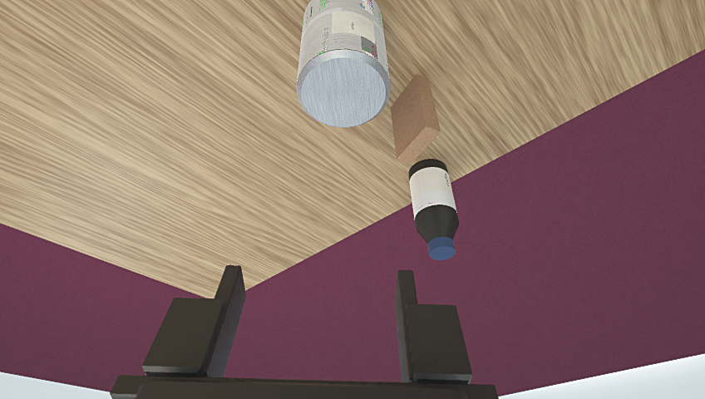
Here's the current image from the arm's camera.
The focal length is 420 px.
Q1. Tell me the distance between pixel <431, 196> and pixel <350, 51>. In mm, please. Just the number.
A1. 246

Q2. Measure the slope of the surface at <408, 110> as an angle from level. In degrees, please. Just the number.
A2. 90

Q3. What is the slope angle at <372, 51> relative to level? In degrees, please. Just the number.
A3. 90

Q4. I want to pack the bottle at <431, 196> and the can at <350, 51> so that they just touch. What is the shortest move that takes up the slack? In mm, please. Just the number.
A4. 175

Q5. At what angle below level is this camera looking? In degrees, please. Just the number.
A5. 39

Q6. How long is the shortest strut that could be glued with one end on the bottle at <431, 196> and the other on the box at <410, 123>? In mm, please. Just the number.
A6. 85

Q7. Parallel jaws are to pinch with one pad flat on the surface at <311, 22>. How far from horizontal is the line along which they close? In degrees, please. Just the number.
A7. 0

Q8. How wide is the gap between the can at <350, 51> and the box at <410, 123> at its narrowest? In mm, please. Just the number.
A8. 58

